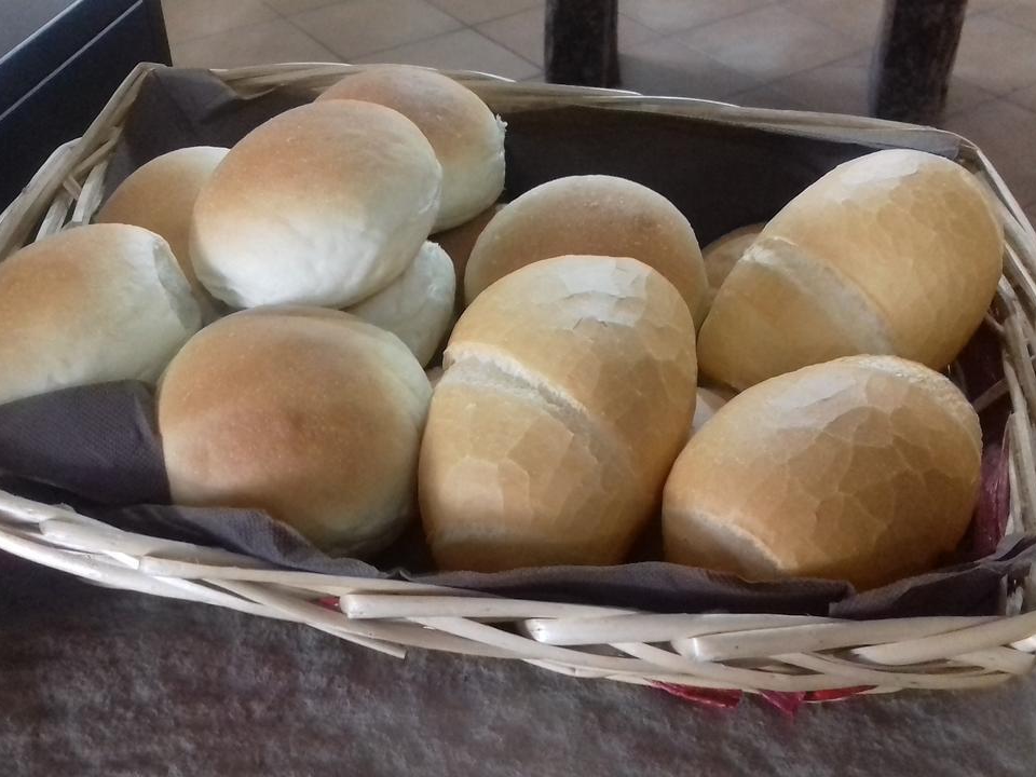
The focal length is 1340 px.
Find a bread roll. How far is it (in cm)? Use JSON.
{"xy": [557, 417], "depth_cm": 42.2}
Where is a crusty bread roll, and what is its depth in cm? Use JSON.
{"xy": [828, 476], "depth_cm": 39.7}
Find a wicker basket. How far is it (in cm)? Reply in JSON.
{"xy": [546, 625], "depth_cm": 37.3}
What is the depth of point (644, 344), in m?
0.437
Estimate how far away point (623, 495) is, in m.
0.423
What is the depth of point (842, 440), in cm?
40.2
